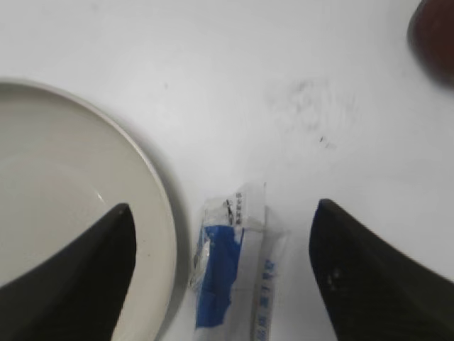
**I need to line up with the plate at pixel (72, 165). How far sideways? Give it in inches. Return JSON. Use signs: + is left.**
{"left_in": 3.7}

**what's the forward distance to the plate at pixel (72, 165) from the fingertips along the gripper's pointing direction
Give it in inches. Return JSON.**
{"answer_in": 3.9}

